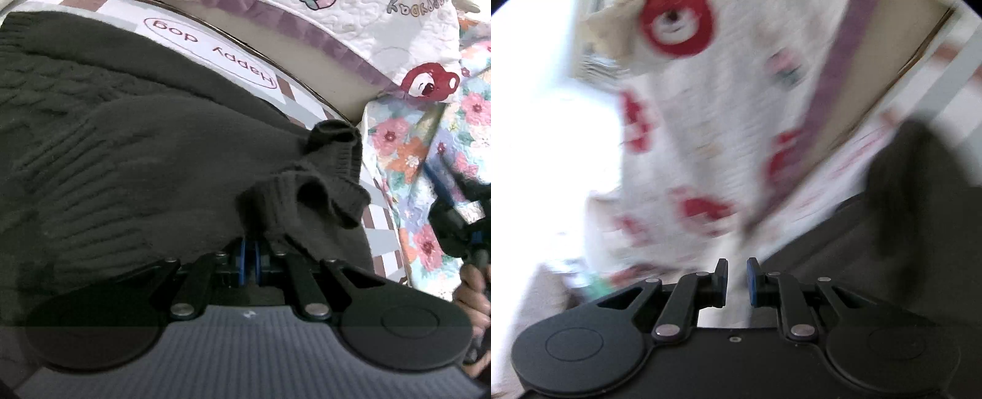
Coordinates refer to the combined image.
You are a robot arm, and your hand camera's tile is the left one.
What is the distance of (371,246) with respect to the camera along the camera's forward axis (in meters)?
0.428

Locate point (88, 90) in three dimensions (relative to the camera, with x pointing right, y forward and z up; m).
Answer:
(-0.137, 0.149, 0.085)

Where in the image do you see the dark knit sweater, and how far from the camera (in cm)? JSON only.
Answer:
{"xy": [129, 159], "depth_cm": 14.7}

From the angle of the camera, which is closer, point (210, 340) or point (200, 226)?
point (210, 340)

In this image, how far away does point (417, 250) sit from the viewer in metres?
0.585

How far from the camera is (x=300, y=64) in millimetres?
484

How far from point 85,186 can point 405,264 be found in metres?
0.789

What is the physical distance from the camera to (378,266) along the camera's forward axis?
16.66 inches

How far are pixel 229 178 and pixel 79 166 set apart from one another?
0.118 m

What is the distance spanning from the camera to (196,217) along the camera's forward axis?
163mm

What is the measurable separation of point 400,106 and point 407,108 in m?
0.036

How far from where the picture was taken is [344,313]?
5.6cm

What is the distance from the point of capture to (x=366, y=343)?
4.4 cm

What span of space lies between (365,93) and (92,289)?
0.740 meters

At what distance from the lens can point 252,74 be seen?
0.383 m

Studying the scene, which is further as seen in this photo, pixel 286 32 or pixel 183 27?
pixel 286 32

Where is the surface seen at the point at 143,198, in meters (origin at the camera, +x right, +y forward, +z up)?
(-0.072, 0.148, -0.006)
